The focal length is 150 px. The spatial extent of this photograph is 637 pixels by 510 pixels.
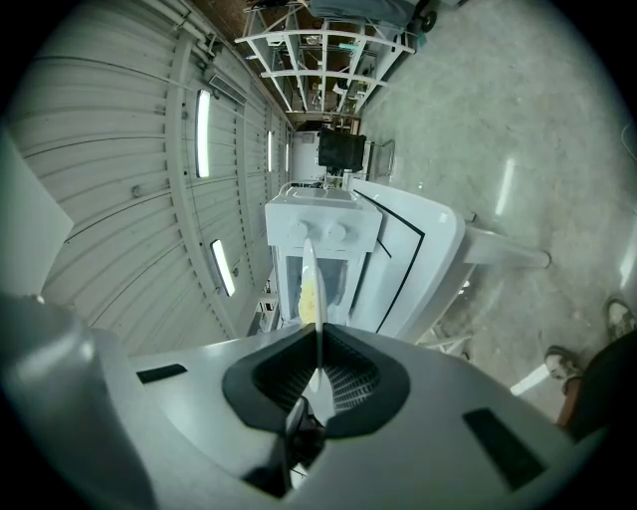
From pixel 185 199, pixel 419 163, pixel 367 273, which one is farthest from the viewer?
pixel 185 199

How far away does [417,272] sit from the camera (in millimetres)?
201

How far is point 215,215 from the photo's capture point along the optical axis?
251.7 centimetres

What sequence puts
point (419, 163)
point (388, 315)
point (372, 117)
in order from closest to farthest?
point (388, 315)
point (419, 163)
point (372, 117)

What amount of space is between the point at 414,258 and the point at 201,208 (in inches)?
115.95

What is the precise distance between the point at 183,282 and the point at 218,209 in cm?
151.2

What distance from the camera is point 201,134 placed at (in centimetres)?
131.1

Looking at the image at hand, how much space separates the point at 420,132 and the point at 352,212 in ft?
5.521

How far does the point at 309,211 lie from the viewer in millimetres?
280

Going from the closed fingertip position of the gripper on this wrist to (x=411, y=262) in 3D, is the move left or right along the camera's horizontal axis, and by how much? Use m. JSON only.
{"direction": "right", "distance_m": 0.154}

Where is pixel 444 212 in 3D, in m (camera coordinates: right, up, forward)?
(0.154, 0.050, 0.150)

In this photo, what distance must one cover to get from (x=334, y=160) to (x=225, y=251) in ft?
9.229

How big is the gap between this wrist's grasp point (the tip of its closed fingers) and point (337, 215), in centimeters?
22.2

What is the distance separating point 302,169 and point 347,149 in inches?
112.79

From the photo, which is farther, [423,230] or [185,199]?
[185,199]

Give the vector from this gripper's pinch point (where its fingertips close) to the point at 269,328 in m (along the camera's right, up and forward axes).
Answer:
(-1.190, -1.755, 3.175)

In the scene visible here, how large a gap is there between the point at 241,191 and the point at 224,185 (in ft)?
2.031

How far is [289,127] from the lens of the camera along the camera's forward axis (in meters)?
3.550

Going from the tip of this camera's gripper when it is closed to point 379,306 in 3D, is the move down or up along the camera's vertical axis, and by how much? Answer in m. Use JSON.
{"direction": "down", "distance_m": 0.067}

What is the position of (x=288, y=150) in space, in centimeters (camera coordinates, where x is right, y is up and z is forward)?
(-90.2, 296.9, 383.0)

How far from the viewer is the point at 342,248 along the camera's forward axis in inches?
12.92

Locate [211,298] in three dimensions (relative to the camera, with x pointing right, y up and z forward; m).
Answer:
(-2.021, -0.854, 2.401)

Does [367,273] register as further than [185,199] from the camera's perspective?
No

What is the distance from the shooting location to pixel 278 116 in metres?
3.495

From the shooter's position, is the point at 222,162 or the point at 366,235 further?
the point at 222,162

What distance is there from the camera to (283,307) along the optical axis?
1.544 feet

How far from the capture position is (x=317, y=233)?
1.003ft
